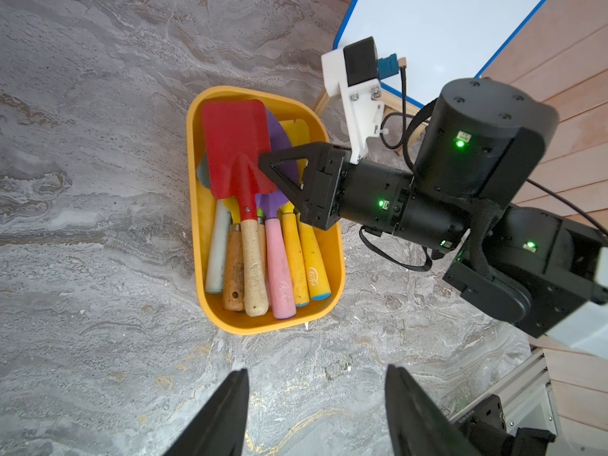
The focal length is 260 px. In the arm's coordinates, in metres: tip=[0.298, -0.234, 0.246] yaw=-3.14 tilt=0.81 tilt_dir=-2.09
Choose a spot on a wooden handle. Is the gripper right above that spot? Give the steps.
Wooden handle: at (256, 300)
Spot straight below the gripper: (234, 325)
Gap right in the image ≈ 0.022 m
Gap up in the image ≈ 0.021 m
Image right, in the arm's axes = (cos(yaw), sin(yaw)) = (cos(-3.14), sin(-3.14)) = (-1.000, -0.002)
Image up, in the arm's axes = (-sin(yaw), cos(yaw)) = (0.002, -1.000)
Move = gap right × image right + gap up × image up = 0.022 × (-1.000, -0.002) + 0.021 × (0.002, -1.000) = (-0.022, -0.021) m
Goal = tip + move = (0.298, -0.234) + (-0.022, -0.021) = (0.276, -0.255) m
Length of the move = √((-0.022)² + (-0.021)²) = 0.030 m
Lined up (within 0.02 m)? 0.030 ≥ 0.02, so no
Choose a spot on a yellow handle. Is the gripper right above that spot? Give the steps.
Yellow handle: at (292, 243)
Spot straight below the gripper: (234, 325)
Gap right in the image ≈ 0.061 m
Gap up in the image ≈ 0.081 m
Image right, in the arm's axes = (cos(yaw), sin(yaw)) = (cos(-3.14), sin(-3.14)) = (-1.000, -0.002)
Image up, in the arm's axes = (-sin(yaw), cos(yaw)) = (0.002, -1.000)
Move = gap right × image right + gap up × image up = 0.061 × (-1.000, -0.002) + 0.081 × (0.002, -1.000) = (-0.061, -0.081) m
Goal = tip + move = (0.298, -0.234) + (-0.061, -0.081) = (0.237, -0.315) m
Length of the move = √((-0.061)² + (-0.081)²) = 0.101 m
Lined up (within 0.02 m)? 0.101 ≥ 0.02, so no
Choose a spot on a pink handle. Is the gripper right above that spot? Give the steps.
Pink handle: at (279, 273)
Spot straight below the gripper: (234, 325)
Gap right in the image ≈ 0.044 m
Gap up in the image ≈ 0.047 m
Image right, in the arm's axes = (cos(yaw), sin(yaw)) = (cos(-3.14), sin(-3.14)) = (-1.000, -0.002)
Image up, in the arm's axes = (-sin(yaw), cos(yaw)) = (0.002, -1.000)
Move = gap right × image right + gap up × image up = 0.044 × (-1.000, -0.002) + 0.047 × (0.002, -1.000) = (-0.044, -0.047) m
Goal = tip + move = (0.298, -0.234) + (-0.044, -0.047) = (0.254, -0.281) m
Length of the move = √((-0.044)² + (-0.047)²) = 0.064 m
Lined up (within 0.02 m)? 0.064 ≥ 0.02, so no
